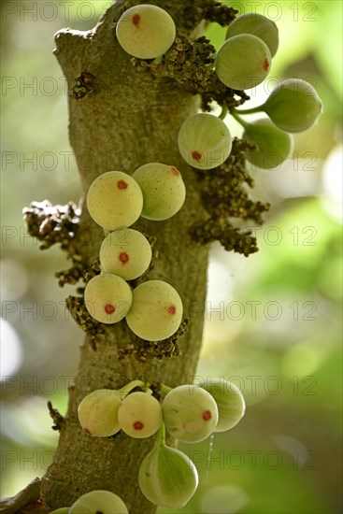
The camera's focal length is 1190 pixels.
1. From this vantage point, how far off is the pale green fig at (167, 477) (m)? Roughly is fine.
Estimated at 0.52 meters.
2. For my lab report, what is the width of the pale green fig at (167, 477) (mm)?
My estimate is 25 millimeters.
